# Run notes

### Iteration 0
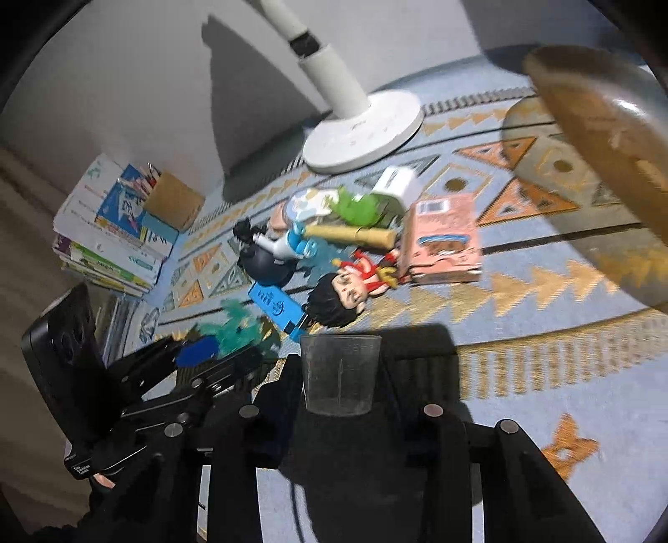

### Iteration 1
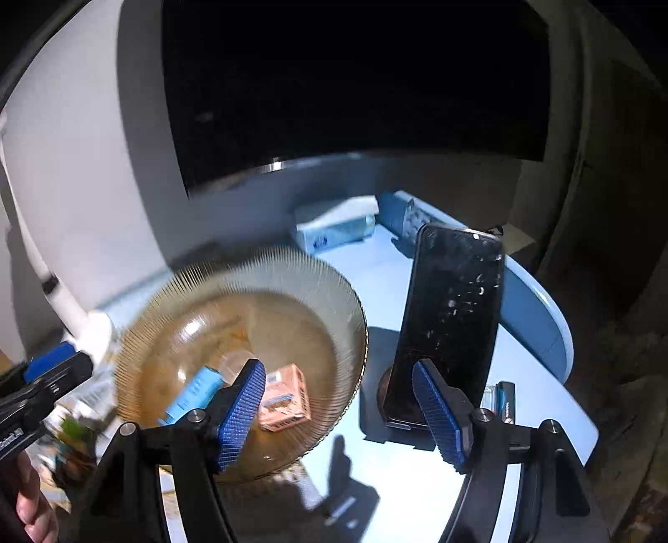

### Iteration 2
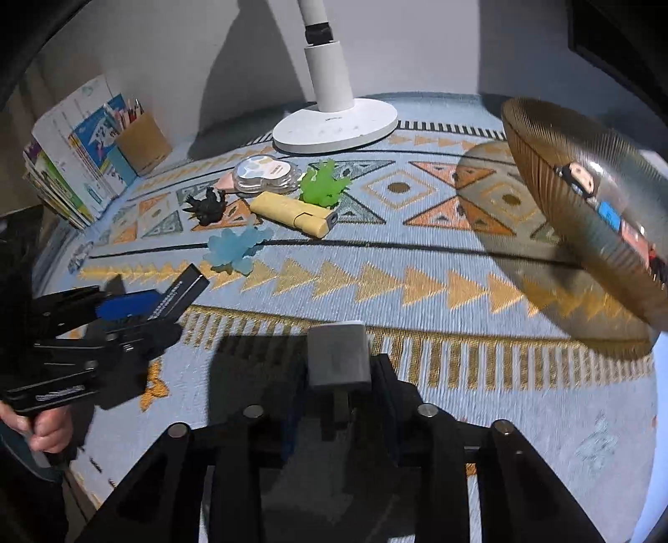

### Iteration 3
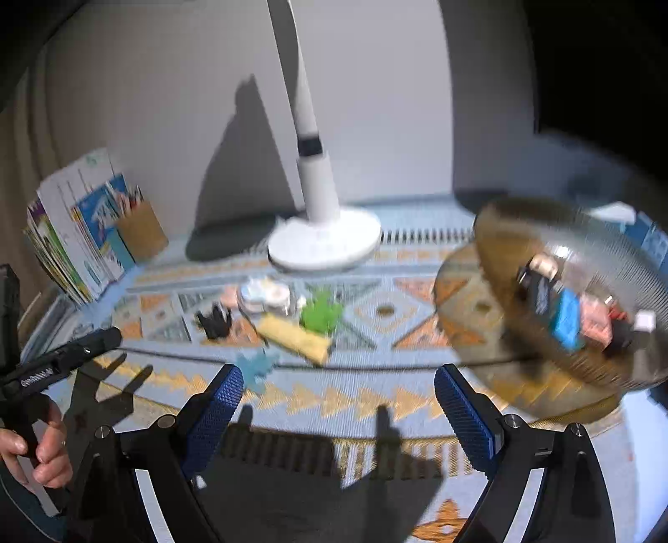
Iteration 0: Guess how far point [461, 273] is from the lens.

Around 0.142m

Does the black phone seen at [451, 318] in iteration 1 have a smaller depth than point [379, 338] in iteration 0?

No

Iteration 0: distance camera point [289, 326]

Around 0.198m

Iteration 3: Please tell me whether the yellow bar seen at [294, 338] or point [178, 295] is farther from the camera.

Point [178, 295]

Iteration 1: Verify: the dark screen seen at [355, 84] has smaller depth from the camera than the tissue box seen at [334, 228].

Yes

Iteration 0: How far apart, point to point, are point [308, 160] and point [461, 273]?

Around 0.229m

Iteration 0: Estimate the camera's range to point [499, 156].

Around 0.166m

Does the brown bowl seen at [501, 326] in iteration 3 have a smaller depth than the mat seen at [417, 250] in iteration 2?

No

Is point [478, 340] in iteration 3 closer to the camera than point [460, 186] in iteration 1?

Yes

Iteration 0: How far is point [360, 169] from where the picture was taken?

Around 0.245m

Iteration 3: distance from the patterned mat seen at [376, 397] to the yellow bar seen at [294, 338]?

Around 0.086m

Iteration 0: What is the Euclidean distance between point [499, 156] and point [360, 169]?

Around 0.140m

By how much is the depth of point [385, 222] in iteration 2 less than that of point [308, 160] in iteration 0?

0.101m

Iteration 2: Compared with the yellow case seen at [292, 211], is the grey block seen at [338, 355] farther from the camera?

No

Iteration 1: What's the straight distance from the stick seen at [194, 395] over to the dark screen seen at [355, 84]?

Around 0.410m

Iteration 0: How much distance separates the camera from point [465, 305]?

Around 0.148m

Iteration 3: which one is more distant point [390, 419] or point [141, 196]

Point [141, 196]

